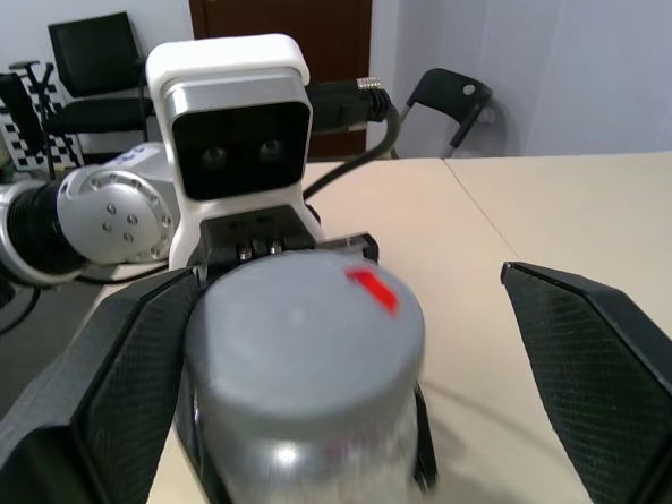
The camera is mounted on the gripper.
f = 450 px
Prompt: What's the range from the camera to the spot at pixel x=341, y=369 in inches? Leave out the unit.
Response: 3.1

Prompt: Looking at this photo, what's the depth of the spot at pixel x=105, y=318 in inches? Leave out the unit.
Response: 2.7

Prompt: Range to the spot at pixel x=277, y=300 in inches? Leave out the unit.
Response: 3.6

Prompt: Estimate the distance between the camera and the spot at pixel x=45, y=240. Use inches. Leave out the unit.
Response: 9.6

Prompt: How far do you reckon the spot at pixel x=277, y=300 is from the spot at pixel x=341, y=369 in inches? Leave out the unit.
Response: 0.9

Prompt: Compare the spot at pixel x=349, y=368 with the spot at pixel x=269, y=40: which one is closer to the camera?
Response: spot at pixel x=349, y=368

